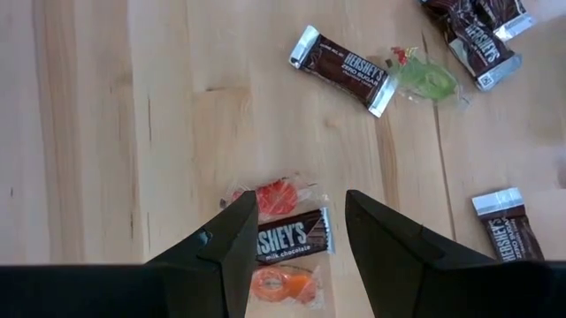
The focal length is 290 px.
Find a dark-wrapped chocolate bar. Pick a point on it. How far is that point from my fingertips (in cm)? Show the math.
Where the fingertips would meet: pixel (309, 206), depth ≈ 10.9 cm
Dark-wrapped chocolate bar: pixel (321, 57), depth ≈ 20.6 cm
Forward = object depth - fingertip depth = 20.6 - 10.9 = 9.7 cm
Right of the fingertips ≈ 1.8 cm
Down from the fingertips ≈ -9.0 cm
Total distance = √(forward² + right² + down²) = √(9.7² + 1.8² + (-9.0)²) = 13.4 cm
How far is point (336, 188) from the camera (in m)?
0.206
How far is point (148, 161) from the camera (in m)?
0.214
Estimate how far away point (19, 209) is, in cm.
21.6
